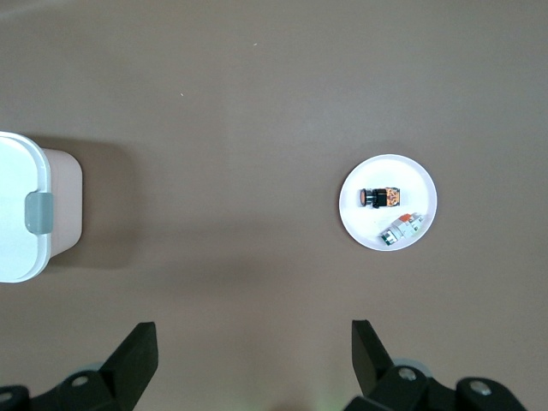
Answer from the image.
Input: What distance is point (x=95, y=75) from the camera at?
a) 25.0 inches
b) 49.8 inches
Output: a
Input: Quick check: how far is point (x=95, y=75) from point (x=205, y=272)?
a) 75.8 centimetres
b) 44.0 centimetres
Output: b
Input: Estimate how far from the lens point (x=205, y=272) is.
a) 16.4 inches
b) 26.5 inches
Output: b
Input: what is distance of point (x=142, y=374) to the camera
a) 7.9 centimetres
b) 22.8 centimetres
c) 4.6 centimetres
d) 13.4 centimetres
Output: d
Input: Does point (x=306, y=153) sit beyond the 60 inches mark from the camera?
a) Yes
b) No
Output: b
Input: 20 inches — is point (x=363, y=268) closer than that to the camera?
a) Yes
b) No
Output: b
